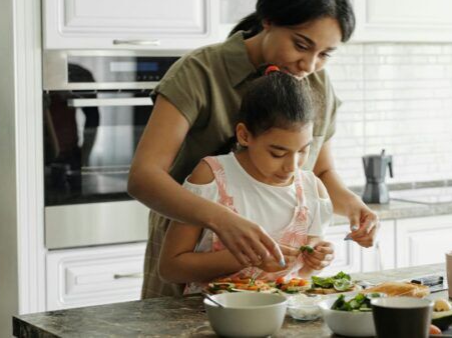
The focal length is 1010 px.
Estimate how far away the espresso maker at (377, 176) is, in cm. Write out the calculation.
Edges: (383, 148), (383, 204)
Physical span ≈ 22.5 cm
Apparent span = 204 − 148 = 56 px
Distance = focal length × physical span / apparent span = 1010 × 22.5 / 56 = 405.8 cm
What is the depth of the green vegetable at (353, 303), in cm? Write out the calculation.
Edges: (337, 296), (380, 296)
Physical span ≈ 7.3 cm
Apparent span = 380 − 337 = 43 px
Distance = focal length × physical span / apparent span = 1010 × 7.3 / 43 = 171.5 cm
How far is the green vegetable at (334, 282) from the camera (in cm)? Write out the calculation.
Edges: (311, 286), (352, 279)
Physical span ≈ 8.0 cm
Apparent span = √((352 − 311)² + (286 − 279)²) = 42 px
Distance = focal length × physical span / apparent span = 1010 × 8.0 / 42 = 192.4 cm
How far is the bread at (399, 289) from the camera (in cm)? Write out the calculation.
Edges: (362, 289), (430, 292)
Physical span ≈ 12.4 cm
Apparent span = √((430 − 362)² + (292 − 289)²) = 68 px
Distance = focal length × physical span / apparent span = 1010 × 12.4 / 68 = 184.2 cm
